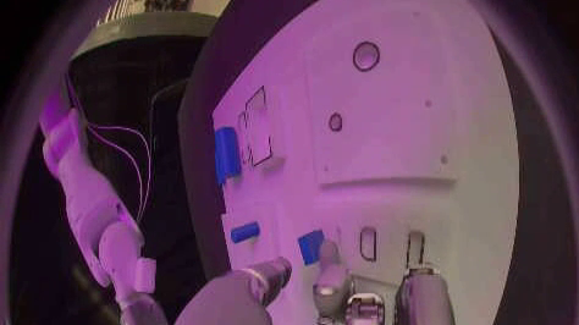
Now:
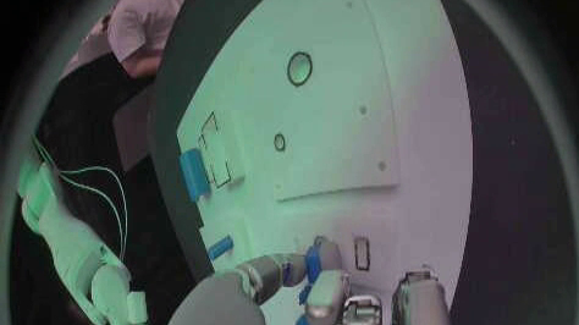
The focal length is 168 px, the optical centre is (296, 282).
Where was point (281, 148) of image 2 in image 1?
[336, 128]
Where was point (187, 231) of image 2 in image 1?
[205, 217]
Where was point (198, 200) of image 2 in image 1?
[224, 183]
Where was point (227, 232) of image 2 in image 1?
[255, 218]
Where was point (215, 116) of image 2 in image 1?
[265, 90]
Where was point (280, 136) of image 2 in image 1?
[337, 116]
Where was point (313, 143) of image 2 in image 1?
[374, 127]
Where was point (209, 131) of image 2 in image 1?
[253, 108]
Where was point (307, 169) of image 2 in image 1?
[364, 152]
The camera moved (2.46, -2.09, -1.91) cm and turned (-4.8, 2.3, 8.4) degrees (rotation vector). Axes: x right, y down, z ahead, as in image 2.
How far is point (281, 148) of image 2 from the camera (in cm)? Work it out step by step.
In image 1: (336, 128)
Lens distortion: too large to triangulate
Depth by eye: about 12.0 cm
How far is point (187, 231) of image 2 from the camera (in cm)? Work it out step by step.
In image 1: (205, 217)
Lens distortion: too large to triangulate
Depth by eye: about 41.7 cm
